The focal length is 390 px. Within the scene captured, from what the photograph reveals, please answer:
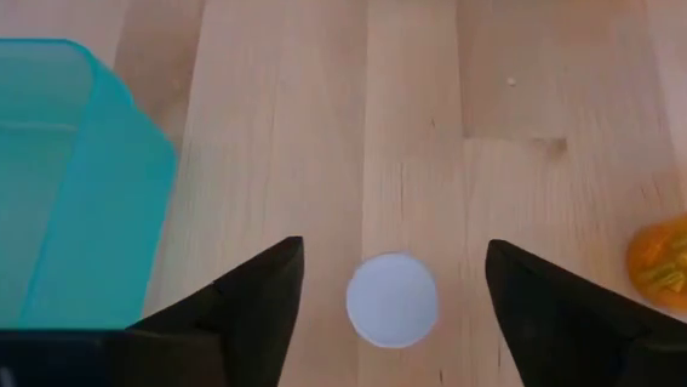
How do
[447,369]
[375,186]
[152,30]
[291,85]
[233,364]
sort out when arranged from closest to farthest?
[233,364], [447,369], [375,186], [291,85], [152,30]

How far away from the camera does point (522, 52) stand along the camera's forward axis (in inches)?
7.72

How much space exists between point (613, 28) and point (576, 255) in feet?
0.397

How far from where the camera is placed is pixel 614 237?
166mm

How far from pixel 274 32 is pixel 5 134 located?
0.157m

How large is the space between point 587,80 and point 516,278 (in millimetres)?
150

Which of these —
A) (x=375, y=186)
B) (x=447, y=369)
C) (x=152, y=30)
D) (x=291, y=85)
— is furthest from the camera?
(x=152, y=30)

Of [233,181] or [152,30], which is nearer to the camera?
[233,181]

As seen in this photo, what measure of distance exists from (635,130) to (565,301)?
0.154m

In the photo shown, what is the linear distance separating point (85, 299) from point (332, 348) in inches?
3.79

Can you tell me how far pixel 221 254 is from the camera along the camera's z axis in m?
0.188

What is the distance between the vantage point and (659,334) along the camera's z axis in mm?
56

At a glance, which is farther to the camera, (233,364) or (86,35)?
(86,35)

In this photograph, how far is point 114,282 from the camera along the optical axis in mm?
161

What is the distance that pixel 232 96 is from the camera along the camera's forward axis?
0.692 ft

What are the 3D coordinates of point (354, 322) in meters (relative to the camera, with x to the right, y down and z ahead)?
(0.003, 0.037, 0.112)

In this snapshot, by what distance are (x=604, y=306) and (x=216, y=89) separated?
20.2 cm

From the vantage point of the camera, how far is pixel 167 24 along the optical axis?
9.07 inches

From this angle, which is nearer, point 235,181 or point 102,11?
point 235,181

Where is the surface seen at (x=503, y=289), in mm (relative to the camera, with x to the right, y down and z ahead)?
(38, 23, 93)

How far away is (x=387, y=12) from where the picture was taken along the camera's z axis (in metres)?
0.213

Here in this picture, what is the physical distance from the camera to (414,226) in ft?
0.588

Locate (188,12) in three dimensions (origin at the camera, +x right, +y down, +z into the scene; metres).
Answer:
(-0.091, -0.106, 0.231)
